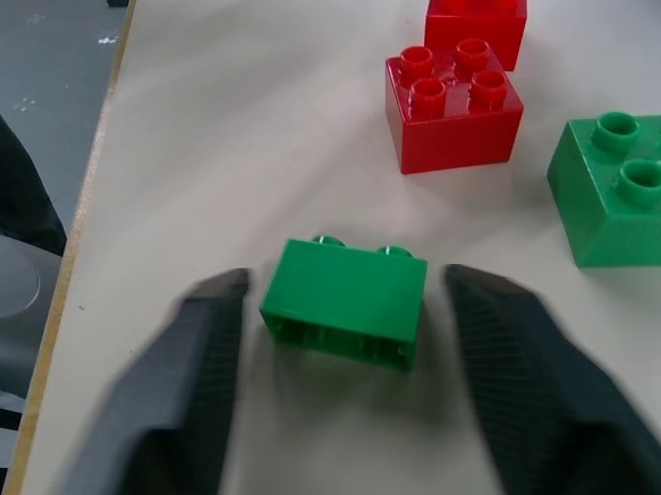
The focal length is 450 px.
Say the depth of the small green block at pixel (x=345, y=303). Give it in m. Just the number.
0.091
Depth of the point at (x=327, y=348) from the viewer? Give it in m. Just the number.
0.099
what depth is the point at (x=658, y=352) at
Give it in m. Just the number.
0.093
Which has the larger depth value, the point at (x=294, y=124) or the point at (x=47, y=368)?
point at (x=294, y=124)
